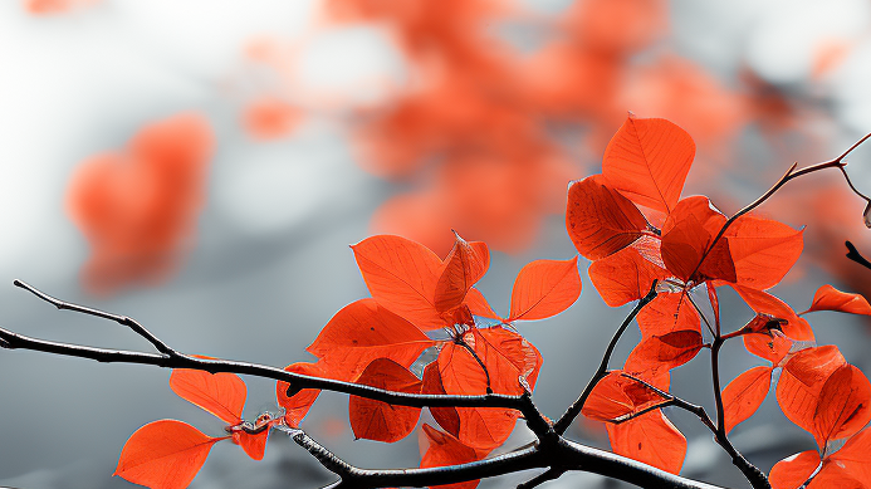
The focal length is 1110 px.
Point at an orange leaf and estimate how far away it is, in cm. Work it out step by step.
Pixel: (366, 338)
Edge pixels: (309, 348), (422, 331)
Size in pixels = sqrt((422 - 309)^2 + (348 - 331)^2) = 114 px
Real size ≈ 5.1 cm
Distance = focal length * real size / size in pixels = 1110 * 5.1 / 114 = 49.7 cm
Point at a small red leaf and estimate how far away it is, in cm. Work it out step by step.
Pixel: (165, 455)
Edge pixels: (117, 470), (225, 439)
Size in pixels = sqrt((225 - 117)^2 + (470 - 439)^2) = 112 px
Real size ≈ 5.0 cm
Distance = focal length * real size / size in pixels = 1110 * 5.0 / 112 = 49.6 cm
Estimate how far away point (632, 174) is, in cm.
47.3
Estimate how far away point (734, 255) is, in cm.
47.9
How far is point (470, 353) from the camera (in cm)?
49.2
